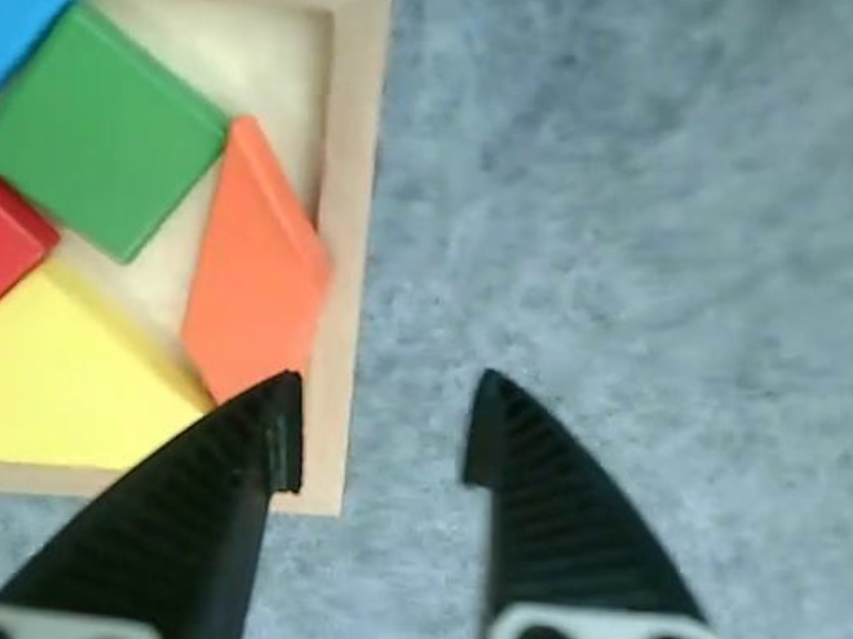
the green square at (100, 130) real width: 3.6 centimetres
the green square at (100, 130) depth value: 13.5 centimetres
